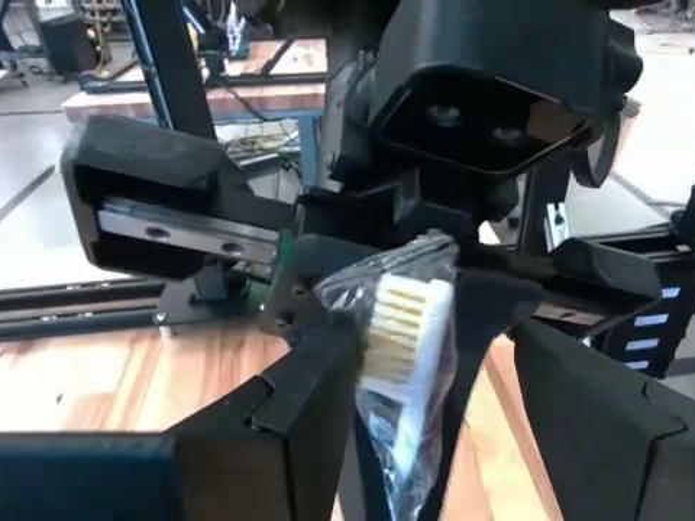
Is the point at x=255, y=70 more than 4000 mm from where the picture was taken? no
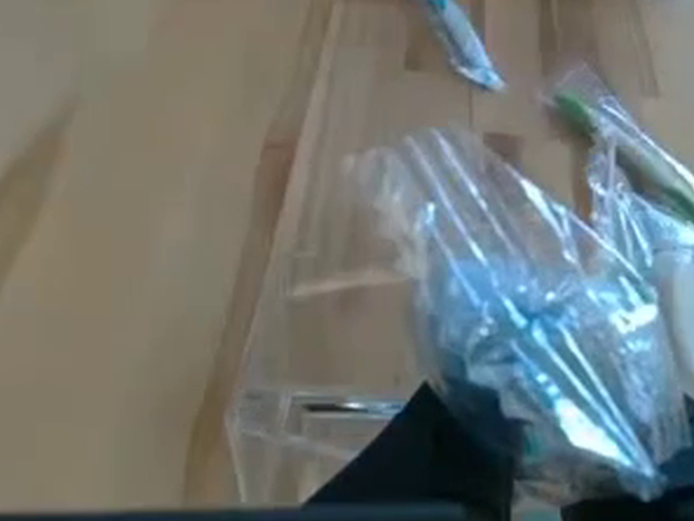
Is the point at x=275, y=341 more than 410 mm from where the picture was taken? no
